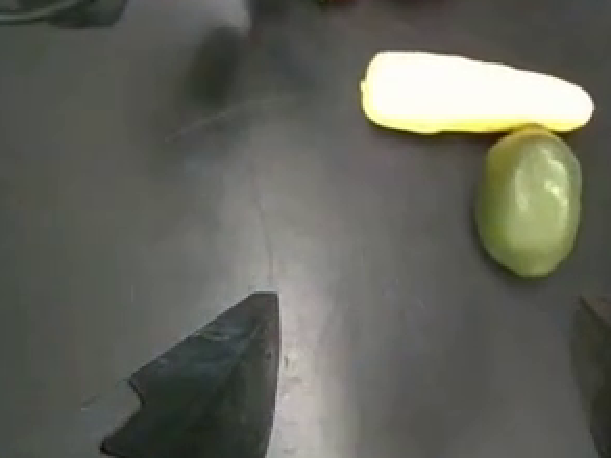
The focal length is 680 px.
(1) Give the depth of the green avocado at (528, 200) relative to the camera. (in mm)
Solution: It's about 325 millimeters away.
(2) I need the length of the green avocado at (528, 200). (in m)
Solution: I make the green avocado at (528, 200) about 0.07 meters.
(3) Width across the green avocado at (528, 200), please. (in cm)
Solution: Maybe 5 centimeters.
